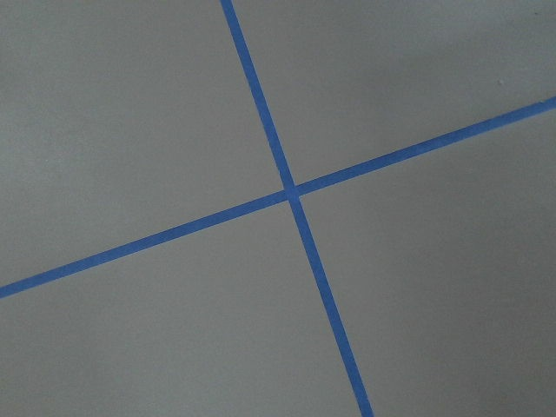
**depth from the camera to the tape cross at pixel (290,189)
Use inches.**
roughly 14.5in

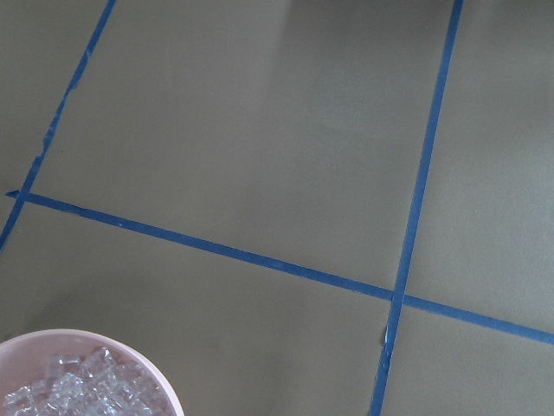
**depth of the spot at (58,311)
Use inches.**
roughly 15.5in

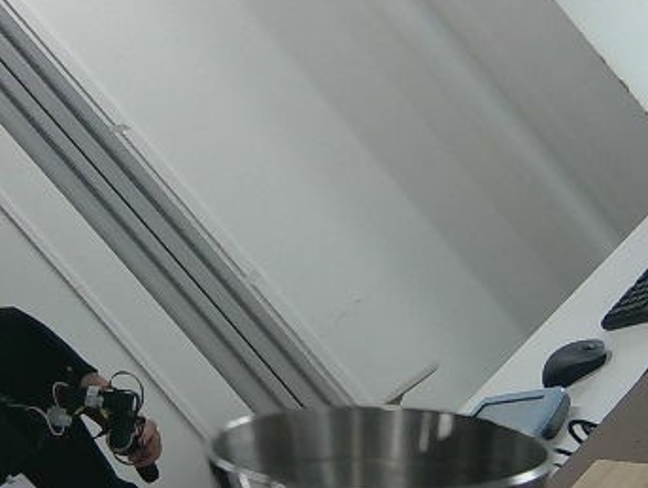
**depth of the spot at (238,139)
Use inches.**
roughly 110.5in

